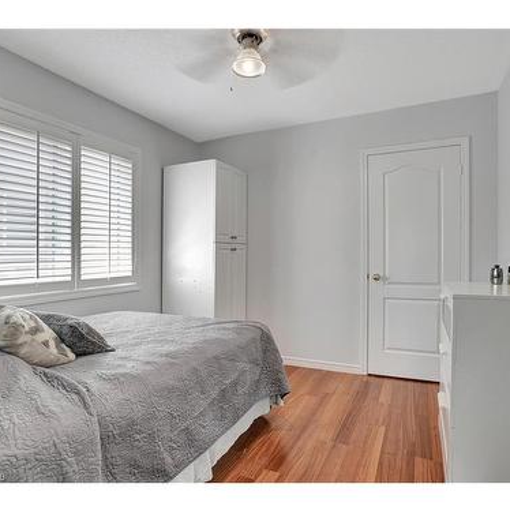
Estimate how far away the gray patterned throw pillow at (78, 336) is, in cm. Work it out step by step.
Opposite edges: (33, 312), (114, 350)
Physical span ≈ 42.7 cm
Span in the image = √((114 − 33)² + (350 − 312)²) = 89 px
Focal length ≈ 340 px
Distance from the camera = focal length × physical span / span in the image = 340 × 42.7 / 89 = 163.1 cm
